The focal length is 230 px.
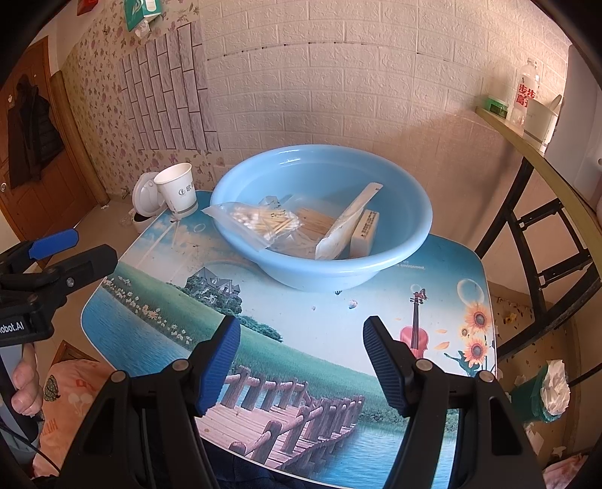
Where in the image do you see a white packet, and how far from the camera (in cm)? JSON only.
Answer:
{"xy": [346, 225], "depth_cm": 27.1}

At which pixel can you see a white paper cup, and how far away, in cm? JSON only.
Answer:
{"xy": [179, 192], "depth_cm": 33.9}

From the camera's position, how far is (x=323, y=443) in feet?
0.514

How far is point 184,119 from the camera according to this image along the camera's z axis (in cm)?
76.5

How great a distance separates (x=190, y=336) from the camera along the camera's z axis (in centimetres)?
23.0

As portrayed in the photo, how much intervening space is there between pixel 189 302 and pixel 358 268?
20.9 cm

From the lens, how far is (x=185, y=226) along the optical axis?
0.361 metres

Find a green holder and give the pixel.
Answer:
(553,391)

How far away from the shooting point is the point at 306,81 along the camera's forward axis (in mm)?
538

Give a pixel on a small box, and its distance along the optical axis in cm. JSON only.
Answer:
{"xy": [365, 231], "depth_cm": 26.6}

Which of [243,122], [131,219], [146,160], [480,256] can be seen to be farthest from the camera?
[131,219]

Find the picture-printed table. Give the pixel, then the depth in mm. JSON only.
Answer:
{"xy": [320, 323], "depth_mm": 242}

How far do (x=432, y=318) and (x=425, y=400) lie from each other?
22.3cm

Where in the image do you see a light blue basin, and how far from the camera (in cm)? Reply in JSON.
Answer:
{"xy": [410, 210], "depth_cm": 24.9}

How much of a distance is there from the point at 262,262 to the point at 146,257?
261mm

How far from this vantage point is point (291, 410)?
0.591 feet

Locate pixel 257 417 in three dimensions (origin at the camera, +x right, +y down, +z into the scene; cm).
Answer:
(-4.1, 14.8, 17.4)

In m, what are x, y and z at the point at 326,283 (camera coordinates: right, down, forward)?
(0.025, 0.025, 0.228)

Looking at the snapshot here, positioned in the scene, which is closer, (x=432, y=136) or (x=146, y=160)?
(x=432, y=136)

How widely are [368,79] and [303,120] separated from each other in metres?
0.253

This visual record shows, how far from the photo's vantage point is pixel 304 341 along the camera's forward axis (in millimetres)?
228

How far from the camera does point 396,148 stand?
60.2 cm

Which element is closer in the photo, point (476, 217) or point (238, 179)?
point (238, 179)
